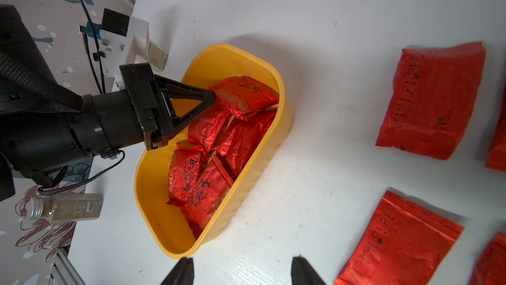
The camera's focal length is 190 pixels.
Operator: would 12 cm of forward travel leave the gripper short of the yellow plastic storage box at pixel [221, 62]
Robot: Yes.
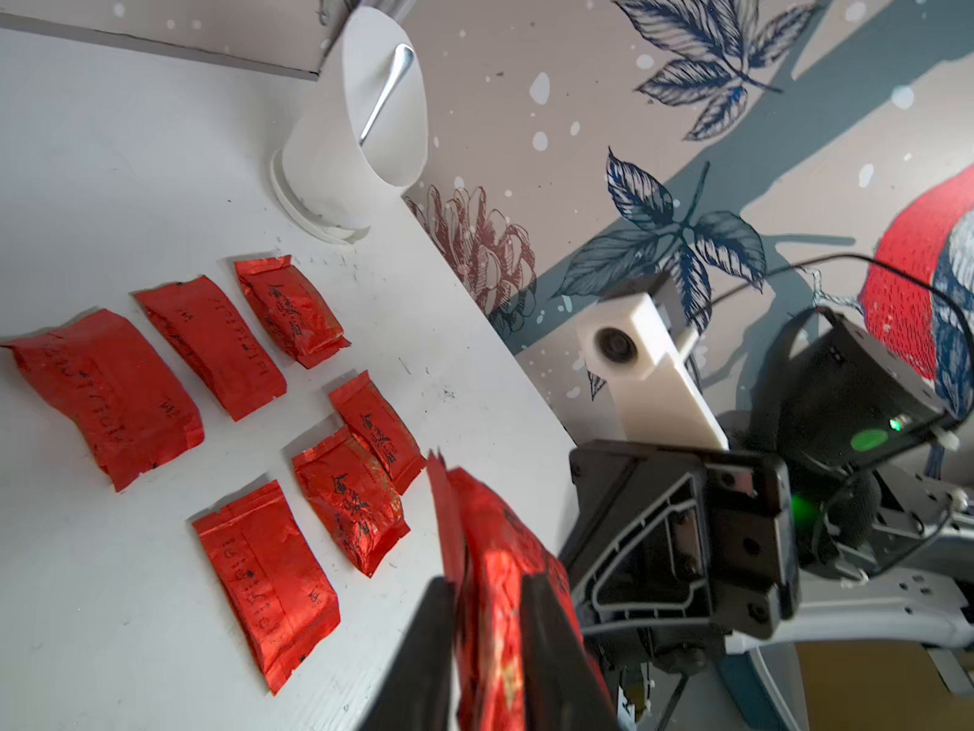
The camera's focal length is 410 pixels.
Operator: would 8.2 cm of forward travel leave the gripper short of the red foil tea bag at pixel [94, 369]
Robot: Yes.
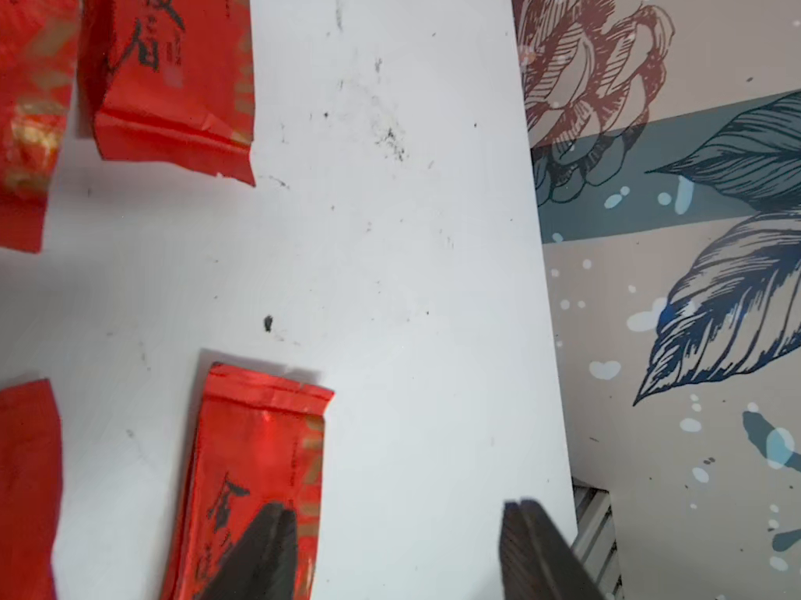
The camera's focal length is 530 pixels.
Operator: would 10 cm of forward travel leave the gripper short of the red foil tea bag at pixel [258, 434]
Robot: No.
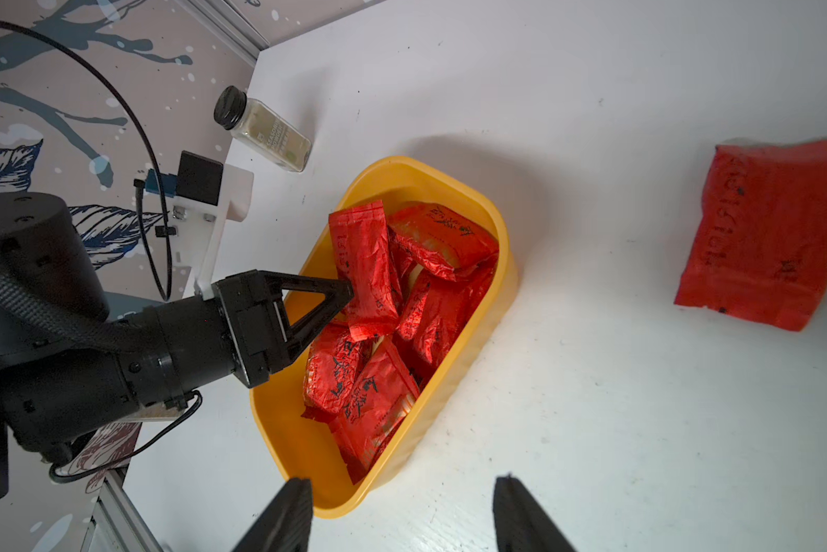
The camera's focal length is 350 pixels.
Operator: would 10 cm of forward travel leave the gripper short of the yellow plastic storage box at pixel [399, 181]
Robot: Yes.
